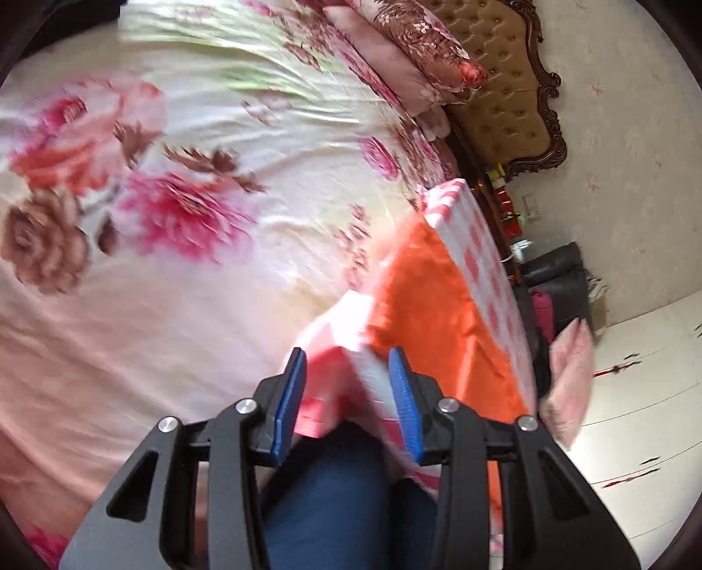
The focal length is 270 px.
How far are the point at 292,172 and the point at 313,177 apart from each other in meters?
0.039

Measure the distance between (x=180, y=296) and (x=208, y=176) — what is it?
133 mm

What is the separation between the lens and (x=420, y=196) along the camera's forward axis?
2.164 feet

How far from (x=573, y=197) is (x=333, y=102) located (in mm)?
1515

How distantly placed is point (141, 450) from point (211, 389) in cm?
16.2

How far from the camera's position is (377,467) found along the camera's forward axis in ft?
0.938

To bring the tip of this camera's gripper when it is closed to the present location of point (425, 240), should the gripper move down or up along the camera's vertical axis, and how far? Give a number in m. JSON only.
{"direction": "up", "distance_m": 0.086}

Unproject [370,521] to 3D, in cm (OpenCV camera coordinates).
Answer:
(2.5, 26.6, 22.7)

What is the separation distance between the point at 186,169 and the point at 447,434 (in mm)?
297

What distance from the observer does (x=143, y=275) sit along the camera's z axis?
17.4cm

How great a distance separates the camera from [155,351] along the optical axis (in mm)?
169

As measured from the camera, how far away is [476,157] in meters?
1.247

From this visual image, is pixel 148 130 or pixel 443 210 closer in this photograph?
pixel 148 130

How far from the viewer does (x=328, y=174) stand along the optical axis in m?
0.398

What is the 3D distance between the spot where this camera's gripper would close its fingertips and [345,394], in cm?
10.1

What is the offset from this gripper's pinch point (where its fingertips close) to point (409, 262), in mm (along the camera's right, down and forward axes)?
(54, -58, 109)

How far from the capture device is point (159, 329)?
176 millimetres

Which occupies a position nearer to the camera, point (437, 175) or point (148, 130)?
point (148, 130)

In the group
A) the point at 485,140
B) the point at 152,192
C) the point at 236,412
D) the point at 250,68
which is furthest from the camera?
the point at 485,140

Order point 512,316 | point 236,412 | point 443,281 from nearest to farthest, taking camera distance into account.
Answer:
point 236,412, point 443,281, point 512,316

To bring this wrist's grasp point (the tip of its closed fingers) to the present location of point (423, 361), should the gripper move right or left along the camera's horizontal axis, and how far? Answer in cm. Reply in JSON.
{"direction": "right", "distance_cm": 6.1}

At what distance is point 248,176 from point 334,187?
0.150m

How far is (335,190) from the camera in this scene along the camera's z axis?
39.8cm

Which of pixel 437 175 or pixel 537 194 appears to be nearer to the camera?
pixel 437 175

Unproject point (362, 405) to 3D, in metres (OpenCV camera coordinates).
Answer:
(0.011, 0.098, 0.215)

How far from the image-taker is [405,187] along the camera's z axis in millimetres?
602

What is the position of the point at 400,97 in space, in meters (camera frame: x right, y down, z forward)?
(0.194, -0.725, 0.834)
